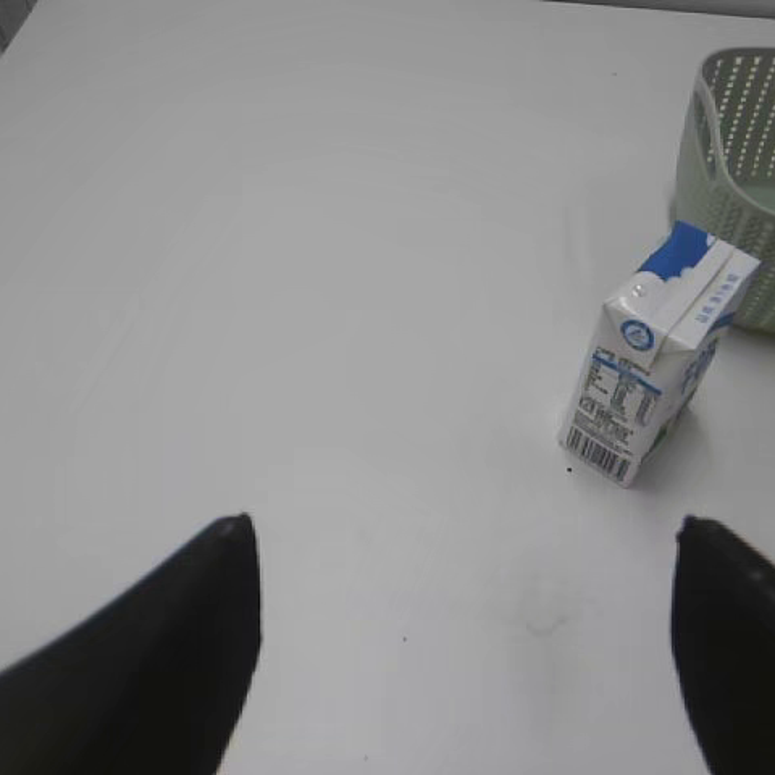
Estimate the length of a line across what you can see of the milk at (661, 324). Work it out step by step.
Actual size ≈ 11.9 cm
Endpoints: (589, 465), (708, 234)
Apparent size = √((708 − 589)² + (465 − 234)²) = 260 px
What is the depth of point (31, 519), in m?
0.354
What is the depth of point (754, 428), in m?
0.395
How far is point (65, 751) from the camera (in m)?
0.065
